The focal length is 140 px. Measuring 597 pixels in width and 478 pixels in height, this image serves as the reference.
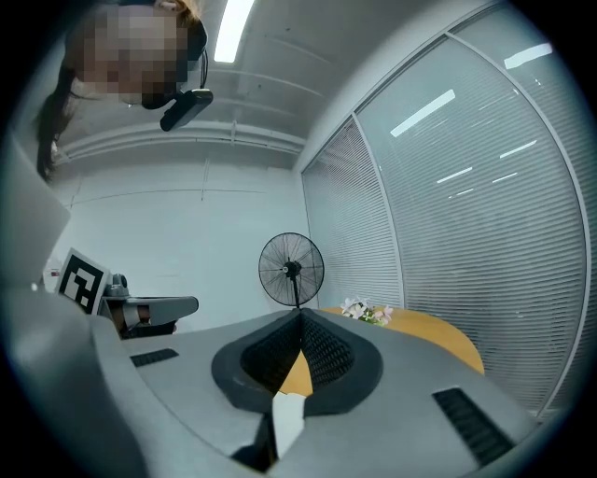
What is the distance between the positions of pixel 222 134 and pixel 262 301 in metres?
2.125

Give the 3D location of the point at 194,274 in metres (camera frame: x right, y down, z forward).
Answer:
(-1.224, 0.416, 1.349)

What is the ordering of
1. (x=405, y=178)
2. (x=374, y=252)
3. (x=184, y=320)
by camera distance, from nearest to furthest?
(x=405, y=178) < (x=374, y=252) < (x=184, y=320)

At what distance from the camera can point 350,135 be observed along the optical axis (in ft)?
3.658

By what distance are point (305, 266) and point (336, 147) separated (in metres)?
1.291

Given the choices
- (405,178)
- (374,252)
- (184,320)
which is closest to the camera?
(405,178)

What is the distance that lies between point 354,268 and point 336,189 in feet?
2.562

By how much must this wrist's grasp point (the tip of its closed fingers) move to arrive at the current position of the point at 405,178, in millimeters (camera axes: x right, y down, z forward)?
(669, -436, 642)

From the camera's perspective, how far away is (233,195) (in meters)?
1.712

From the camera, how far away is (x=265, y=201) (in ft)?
6.131

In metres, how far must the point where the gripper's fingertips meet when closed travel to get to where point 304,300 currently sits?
1.419

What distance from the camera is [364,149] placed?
1.003m

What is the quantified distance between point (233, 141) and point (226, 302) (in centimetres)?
197.8

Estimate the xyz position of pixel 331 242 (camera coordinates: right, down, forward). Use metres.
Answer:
(0.304, 0.041, 1.436)

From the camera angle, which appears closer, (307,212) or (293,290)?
(293,290)

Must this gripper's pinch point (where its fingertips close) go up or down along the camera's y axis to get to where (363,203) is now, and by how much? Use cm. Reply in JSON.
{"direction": "up", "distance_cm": 33.8}

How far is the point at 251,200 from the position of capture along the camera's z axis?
179.3 cm

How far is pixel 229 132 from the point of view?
140.8cm

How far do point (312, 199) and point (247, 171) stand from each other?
1.057 m

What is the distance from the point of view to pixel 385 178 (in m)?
0.874

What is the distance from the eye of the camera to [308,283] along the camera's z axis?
1.447m

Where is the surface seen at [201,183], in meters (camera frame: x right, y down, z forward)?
(-1.339, -0.727, 1.563)

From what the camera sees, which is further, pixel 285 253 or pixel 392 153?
pixel 285 253

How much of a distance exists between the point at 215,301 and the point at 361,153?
6.870 ft

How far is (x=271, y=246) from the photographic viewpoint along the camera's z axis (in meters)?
1.468

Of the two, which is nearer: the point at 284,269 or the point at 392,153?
the point at 392,153

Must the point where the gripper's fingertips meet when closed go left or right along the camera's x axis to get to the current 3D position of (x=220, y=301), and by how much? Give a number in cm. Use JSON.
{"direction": "left", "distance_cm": 92.8}
